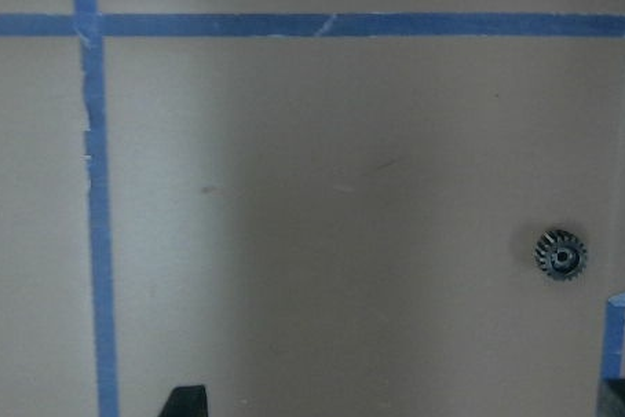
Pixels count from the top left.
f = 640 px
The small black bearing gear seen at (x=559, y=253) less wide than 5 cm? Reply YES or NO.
YES.
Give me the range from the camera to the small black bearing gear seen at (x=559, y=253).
About 29.5 cm.
